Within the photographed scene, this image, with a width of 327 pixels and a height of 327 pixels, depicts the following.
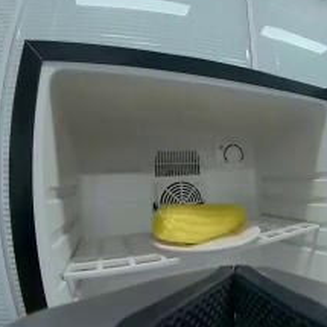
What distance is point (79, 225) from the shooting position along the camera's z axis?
1.165 ft

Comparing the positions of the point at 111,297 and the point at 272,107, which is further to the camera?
the point at 272,107

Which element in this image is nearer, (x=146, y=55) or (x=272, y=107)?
(x=146, y=55)

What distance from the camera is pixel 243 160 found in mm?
449

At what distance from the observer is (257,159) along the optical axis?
0.44 meters

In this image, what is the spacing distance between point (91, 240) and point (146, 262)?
148 mm

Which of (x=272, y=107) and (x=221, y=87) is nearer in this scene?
(x=221, y=87)

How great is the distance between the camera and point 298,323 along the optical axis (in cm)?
5.8

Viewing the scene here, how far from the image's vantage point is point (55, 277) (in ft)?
0.64

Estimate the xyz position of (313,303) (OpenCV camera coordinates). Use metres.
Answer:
(0.048, 0.050, 0.060)

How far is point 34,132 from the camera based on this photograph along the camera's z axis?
0.19 m

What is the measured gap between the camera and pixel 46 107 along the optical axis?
0.642 ft

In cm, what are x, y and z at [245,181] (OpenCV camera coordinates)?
(16.5, 3.9, 44.7)

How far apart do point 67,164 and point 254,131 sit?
1.067 ft

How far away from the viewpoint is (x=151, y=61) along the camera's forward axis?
0.21 meters

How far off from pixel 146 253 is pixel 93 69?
203 millimetres

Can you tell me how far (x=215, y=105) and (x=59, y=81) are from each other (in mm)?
178
